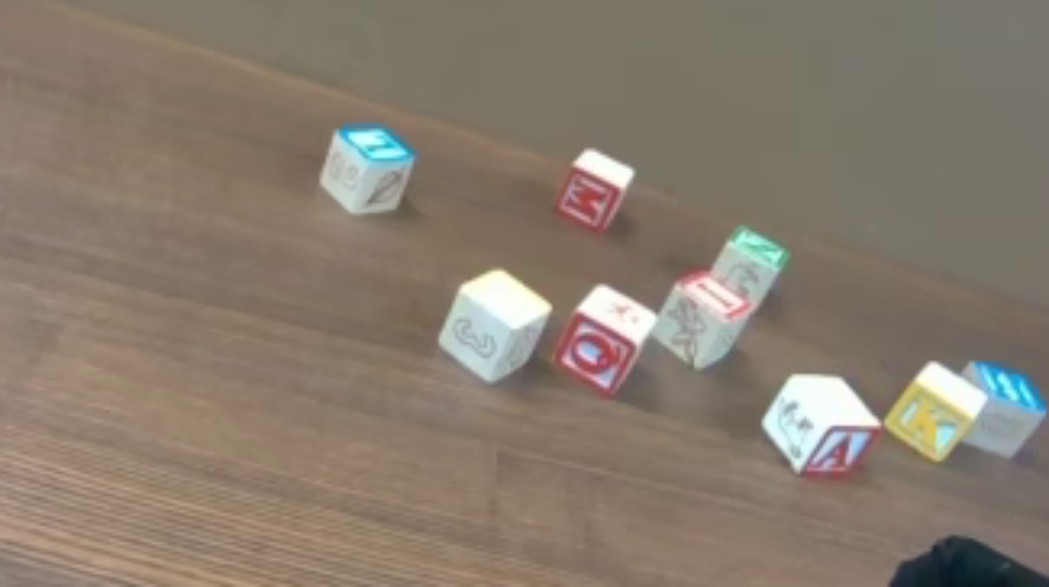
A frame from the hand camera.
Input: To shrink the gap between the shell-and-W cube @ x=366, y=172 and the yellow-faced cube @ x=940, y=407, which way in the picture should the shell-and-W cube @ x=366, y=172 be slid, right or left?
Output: right
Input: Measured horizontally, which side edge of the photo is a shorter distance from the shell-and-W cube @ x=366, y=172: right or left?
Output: left
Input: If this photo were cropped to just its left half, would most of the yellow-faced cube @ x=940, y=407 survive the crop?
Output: no
